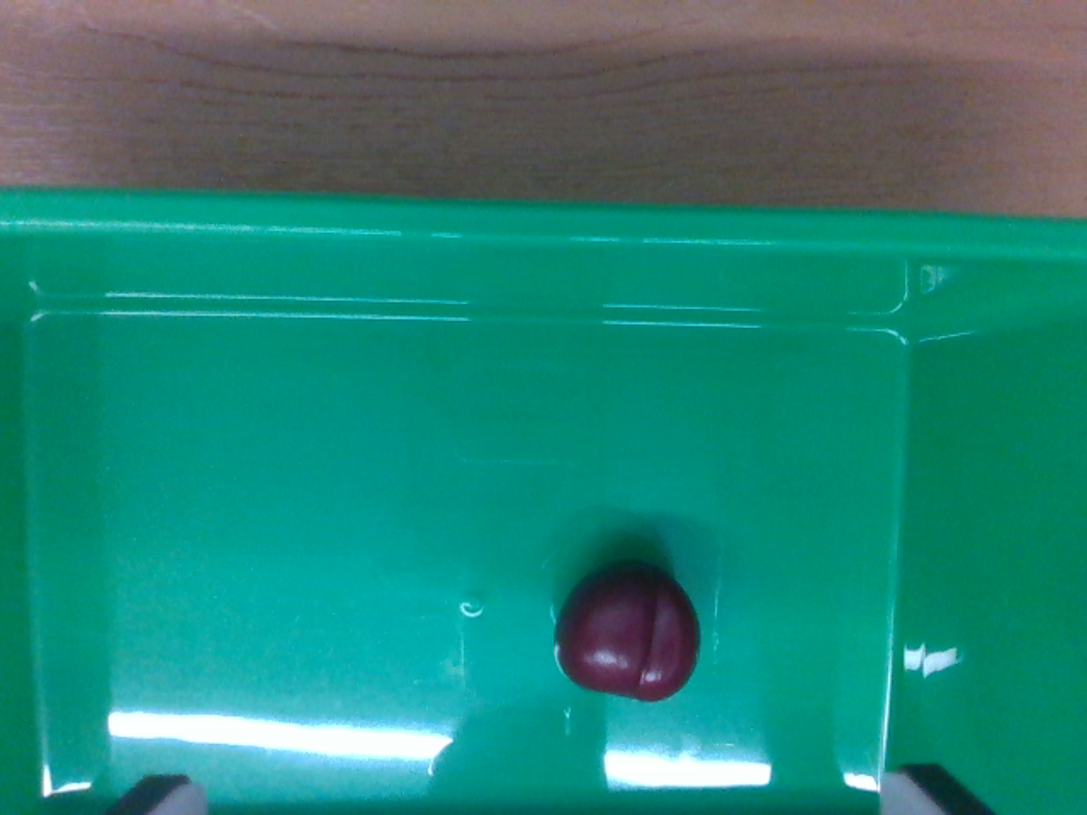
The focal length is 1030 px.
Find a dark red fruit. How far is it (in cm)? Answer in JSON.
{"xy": [629, 623], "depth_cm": 37.9}
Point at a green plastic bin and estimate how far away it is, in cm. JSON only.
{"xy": [326, 442], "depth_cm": 40.5}
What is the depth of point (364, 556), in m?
0.411
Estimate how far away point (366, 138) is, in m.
0.392
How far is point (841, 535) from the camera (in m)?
0.418
